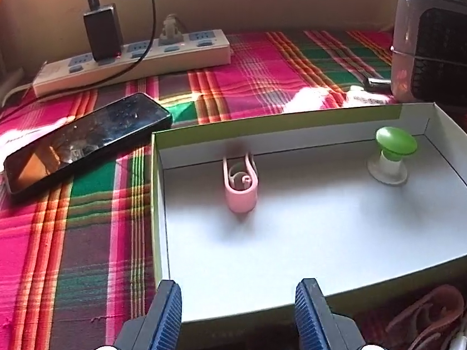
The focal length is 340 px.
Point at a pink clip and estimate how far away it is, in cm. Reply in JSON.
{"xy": [241, 181], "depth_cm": 23.0}
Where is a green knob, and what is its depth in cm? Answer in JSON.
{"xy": [396, 143], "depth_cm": 22.1}
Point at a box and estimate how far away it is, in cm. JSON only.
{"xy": [371, 241], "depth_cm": 20.3}
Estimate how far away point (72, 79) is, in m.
0.363
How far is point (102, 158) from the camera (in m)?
0.271
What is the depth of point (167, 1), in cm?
46.2
